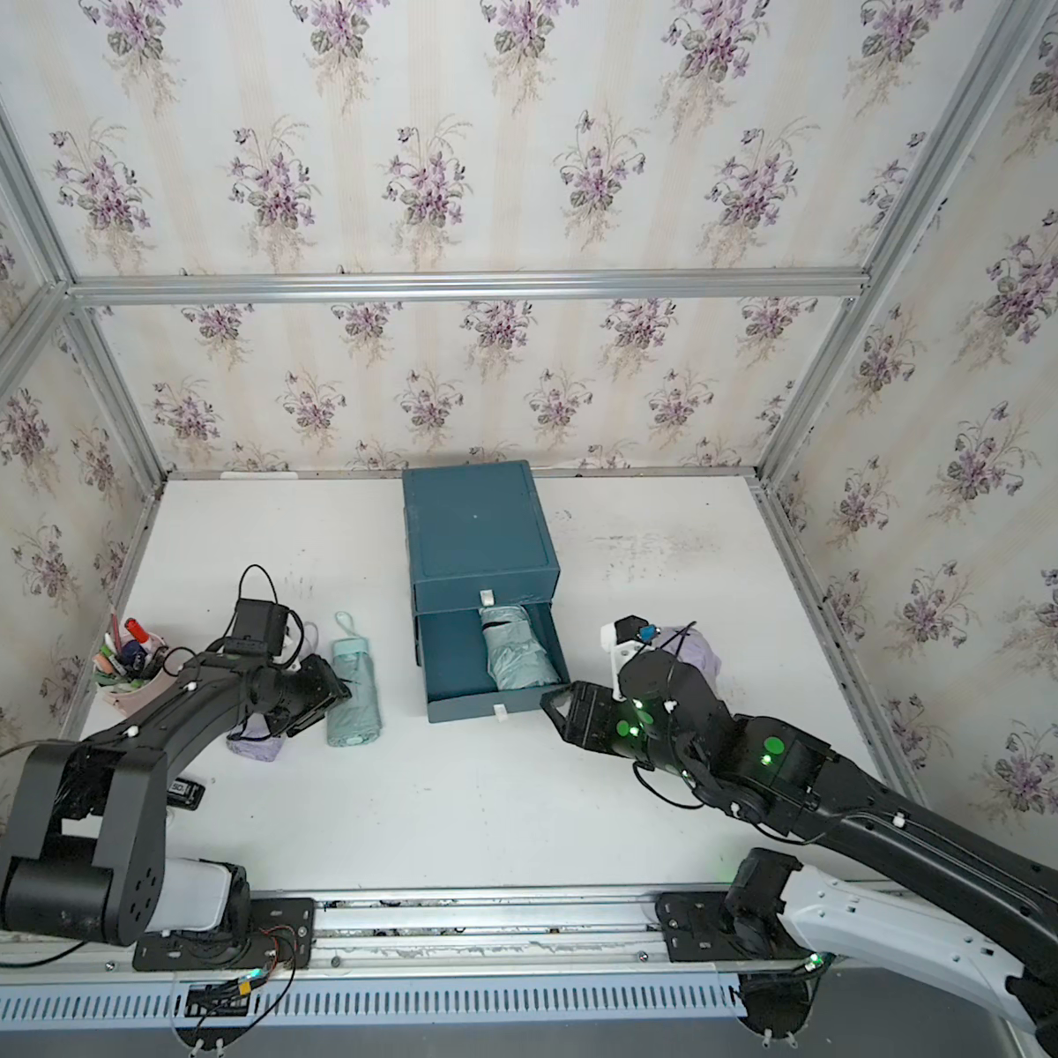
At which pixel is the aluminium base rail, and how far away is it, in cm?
(513, 933), 76.1 cm
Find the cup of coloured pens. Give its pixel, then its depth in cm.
(125, 648), 87.8 cm
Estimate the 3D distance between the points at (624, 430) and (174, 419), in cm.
83.2
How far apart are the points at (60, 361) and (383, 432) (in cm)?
52.8
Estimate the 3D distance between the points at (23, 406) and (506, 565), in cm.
70.2
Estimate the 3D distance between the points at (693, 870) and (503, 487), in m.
0.549
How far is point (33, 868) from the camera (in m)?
0.427
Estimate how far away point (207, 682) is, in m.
0.613
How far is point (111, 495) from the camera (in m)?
1.129
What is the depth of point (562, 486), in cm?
128.4
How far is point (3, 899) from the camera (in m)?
0.424
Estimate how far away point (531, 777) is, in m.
0.871
